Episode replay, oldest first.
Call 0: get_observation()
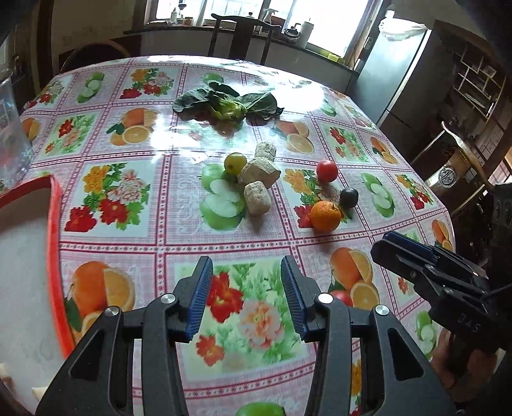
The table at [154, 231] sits 16.4 cm from the camera.
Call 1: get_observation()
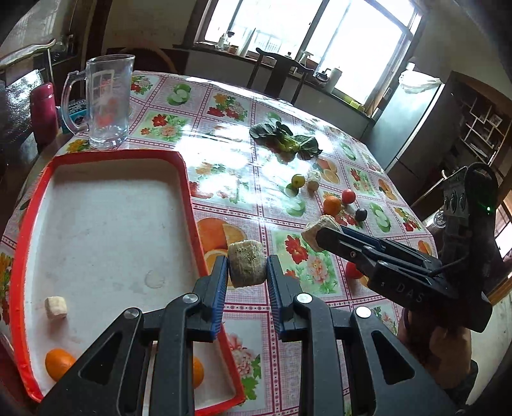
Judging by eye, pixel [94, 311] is 12.2 cm from the camera.
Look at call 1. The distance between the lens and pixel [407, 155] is 109.5 cm.
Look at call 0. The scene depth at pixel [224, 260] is 16.6 cm.
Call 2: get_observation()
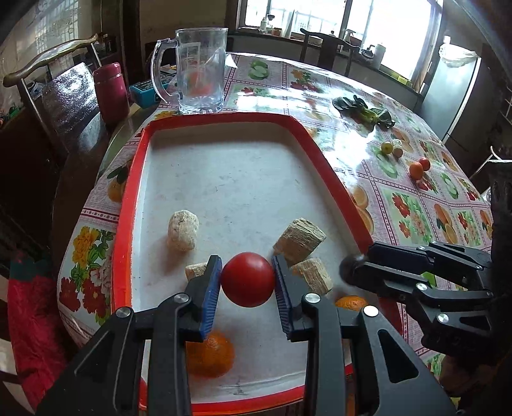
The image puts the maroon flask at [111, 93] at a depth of 28.1 cm.
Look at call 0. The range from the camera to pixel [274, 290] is 15.9 cm.
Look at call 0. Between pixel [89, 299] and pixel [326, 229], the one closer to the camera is pixel [89, 299].
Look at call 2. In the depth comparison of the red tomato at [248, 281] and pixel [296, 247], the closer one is the red tomato at [248, 281].
